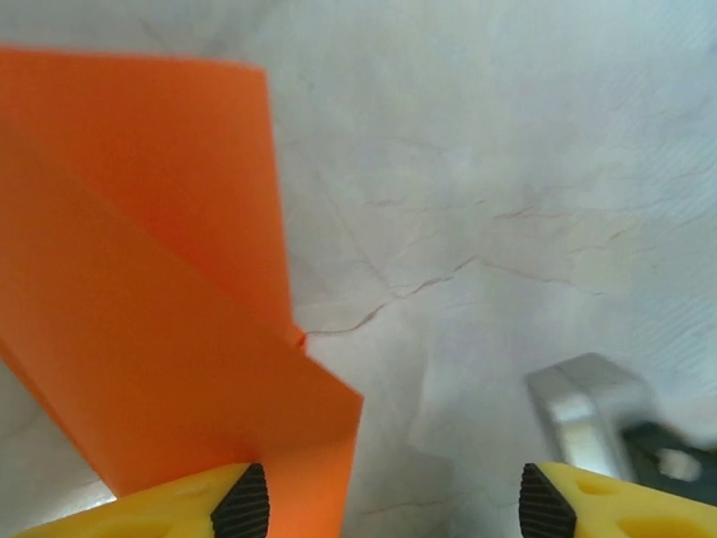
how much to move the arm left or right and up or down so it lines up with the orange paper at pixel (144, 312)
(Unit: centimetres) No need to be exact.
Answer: left by 4 centimeters and up by 3 centimeters
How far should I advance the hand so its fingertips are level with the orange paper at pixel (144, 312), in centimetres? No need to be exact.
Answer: 1 centimeter
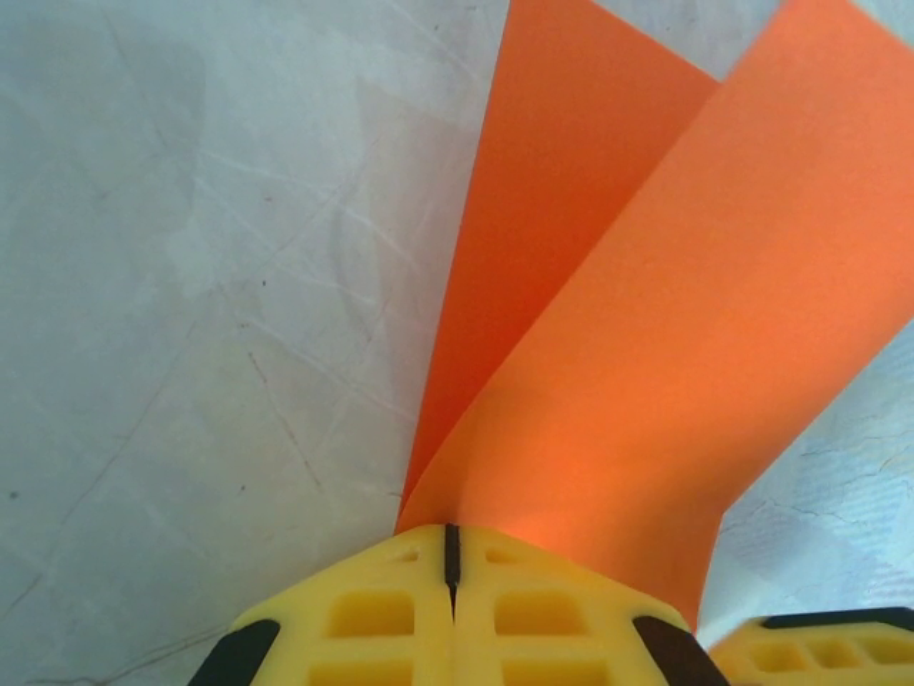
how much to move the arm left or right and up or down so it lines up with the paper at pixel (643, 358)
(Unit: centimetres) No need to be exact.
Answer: right by 4 centimeters and up by 2 centimeters
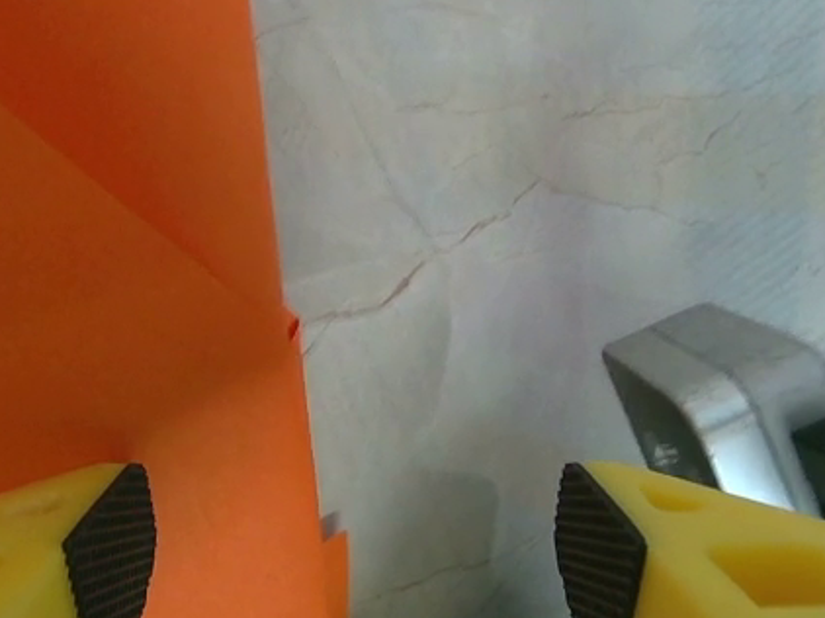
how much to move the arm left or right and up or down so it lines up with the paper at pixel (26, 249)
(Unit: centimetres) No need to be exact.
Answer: left by 4 centimeters and up by 3 centimeters
